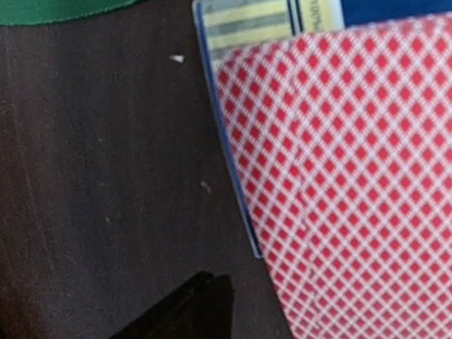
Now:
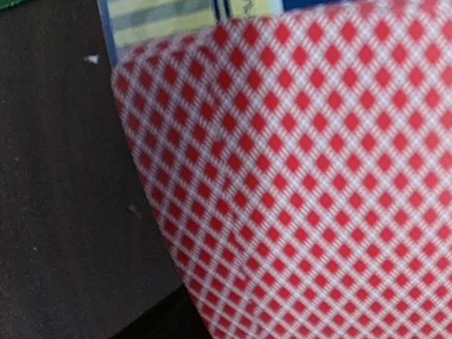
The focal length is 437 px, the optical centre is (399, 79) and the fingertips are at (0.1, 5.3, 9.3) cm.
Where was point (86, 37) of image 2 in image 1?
[172, 39]
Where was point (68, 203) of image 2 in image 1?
[144, 179]
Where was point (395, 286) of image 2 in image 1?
[410, 250]
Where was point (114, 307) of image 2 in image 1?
[175, 269]
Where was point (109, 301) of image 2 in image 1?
[171, 264]
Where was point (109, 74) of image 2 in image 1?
[200, 71]
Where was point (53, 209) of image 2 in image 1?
[129, 185]
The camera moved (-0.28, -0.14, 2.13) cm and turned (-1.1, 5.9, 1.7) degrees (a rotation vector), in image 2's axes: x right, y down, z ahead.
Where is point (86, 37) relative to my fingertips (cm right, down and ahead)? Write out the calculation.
In image 1: (172, 39)
Lens distortion: too large to triangulate
Depth ≈ 8.3 cm
Right of the camera ≈ -7.3 cm
Down from the camera ≈ -1.0 cm
Offset = (right, down, depth) - fingertips = (-7.3, -1.0, 8.3) - (0.1, 5.3, 9.3) = (-7.4, -6.3, -1.0) cm
Is that point where the fingertips would close? no
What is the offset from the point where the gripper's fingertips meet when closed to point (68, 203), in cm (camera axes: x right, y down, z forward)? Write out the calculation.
In image 1: (144, 179)
Lens distortion: too large to triangulate
Depth ≈ 9.3 cm
Right of the camera ≈ -9.1 cm
Down from the camera ≈ 3.4 cm
Offset = (right, down, depth) - fingertips = (-9.1, 3.4, 9.3) - (0.1, 5.3, 9.3) = (-9.2, -1.9, 0.0) cm
Is that point where the fingertips would close? no
